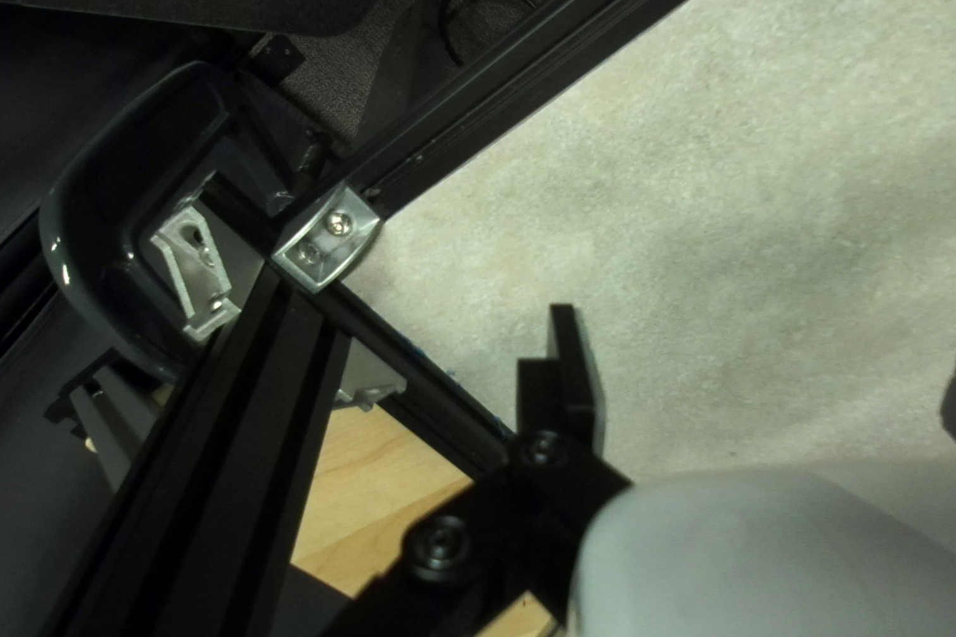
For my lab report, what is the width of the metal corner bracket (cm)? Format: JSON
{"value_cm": 2.0}
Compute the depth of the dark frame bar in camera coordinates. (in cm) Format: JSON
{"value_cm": 16.2}
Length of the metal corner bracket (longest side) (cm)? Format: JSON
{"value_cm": 3.5}
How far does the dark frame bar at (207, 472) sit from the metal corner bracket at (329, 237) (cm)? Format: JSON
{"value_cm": 9.2}
